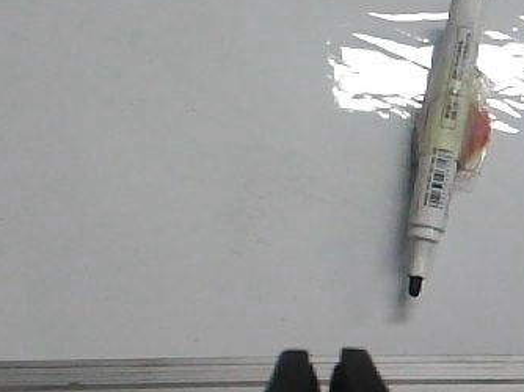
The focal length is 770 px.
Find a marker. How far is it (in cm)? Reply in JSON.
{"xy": [444, 138], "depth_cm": 29.9}
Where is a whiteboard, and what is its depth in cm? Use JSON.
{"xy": [55, 107], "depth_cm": 32.0}
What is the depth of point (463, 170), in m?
0.31
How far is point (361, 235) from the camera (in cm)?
31.0
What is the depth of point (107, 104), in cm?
32.2
